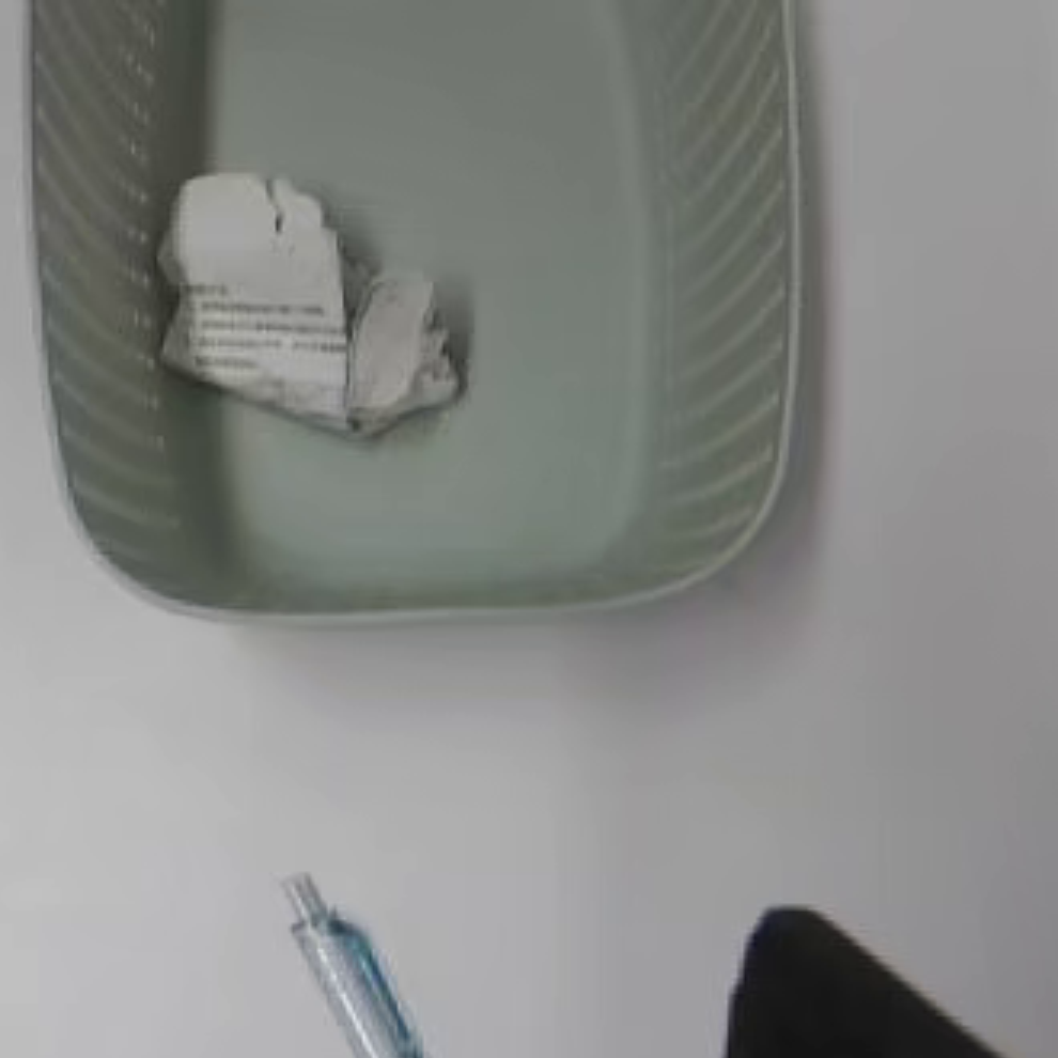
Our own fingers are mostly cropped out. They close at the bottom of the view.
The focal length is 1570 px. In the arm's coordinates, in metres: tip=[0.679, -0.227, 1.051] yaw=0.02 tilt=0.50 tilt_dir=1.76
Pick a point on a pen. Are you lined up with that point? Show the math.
Pen: pixel (341, 960)
Going straight down, the gripper lands at: (413, 881)
Gap right in the picture ≈ -0.017 m
Gap up in the picture ≈ -0.020 m
Picture right, in the arm's axes = (cos(yaw), sin(yaw)) = (cos(0.02), sin(0.02)) = (1.000, 0.020)
Picture up, in the arm's axes = (-sin(yaw), cos(yaw)) = (-0.020, 1.000)
Move = gap right · picture right + gap up · picture up = -0.017 · (1.000, 0.020) + (-0.020) · (-0.020, 1.000) = (-0.017, -0.020) m
Goal = tip + move = (0.679, -0.227) + (-0.017, -0.020) = (0.662, -0.247) m
Length of the move = √((-0.017)² + (-0.020)²) = 0.026 m
Lined up (within 0.02 m)? 0.026 ≥ 0.02, so no
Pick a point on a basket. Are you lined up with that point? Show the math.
Basket: pixel (578, 161)
Going straight down, the gripper lands at: (413, 881)
Gap right in the picture ≈ 0.044 m
Gap up in the picture ≈ 0.180 m
Picture right, in the arm's axes = (cos(yaw), sin(yaw)) = (cos(0.02), sin(0.02)) = (1.000, 0.020)
Picture up, in the arm's axes = (-sin(yaw), cos(yaw)) = (-0.020, 1.000)
Move = gap right · picture right + gap up · picture up = 0.044 · (1.000, 0.020) + 0.180 · (-0.020, 1.000) = (0.040, 0.181) m
Goal = tip + move = (0.679, -0.227) + (0.040, 0.181) = (0.719, -0.046) m
Length of the move = √(0.040² + 0.181²) = 0.185 m
Lined up (within 0.02 m)? 0.185 ≥ 0.02, so no
